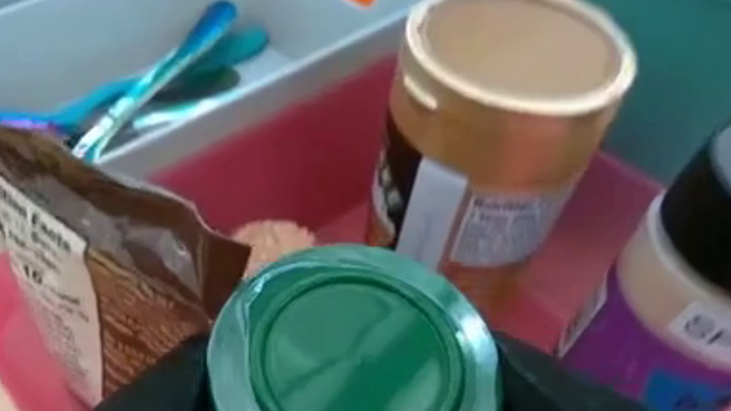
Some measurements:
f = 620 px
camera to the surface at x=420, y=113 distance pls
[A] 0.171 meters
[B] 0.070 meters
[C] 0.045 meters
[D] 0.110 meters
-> A
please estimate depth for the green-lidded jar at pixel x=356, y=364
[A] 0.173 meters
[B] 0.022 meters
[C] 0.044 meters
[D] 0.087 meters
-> D
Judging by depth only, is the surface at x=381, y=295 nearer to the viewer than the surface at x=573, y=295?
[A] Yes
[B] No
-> A
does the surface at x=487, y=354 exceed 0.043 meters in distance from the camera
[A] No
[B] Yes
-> B
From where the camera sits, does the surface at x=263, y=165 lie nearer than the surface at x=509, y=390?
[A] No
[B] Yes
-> A
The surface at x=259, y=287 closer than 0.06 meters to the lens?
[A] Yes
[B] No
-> B
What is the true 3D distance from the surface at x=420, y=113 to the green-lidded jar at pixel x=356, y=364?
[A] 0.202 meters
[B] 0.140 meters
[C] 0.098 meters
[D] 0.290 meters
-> C
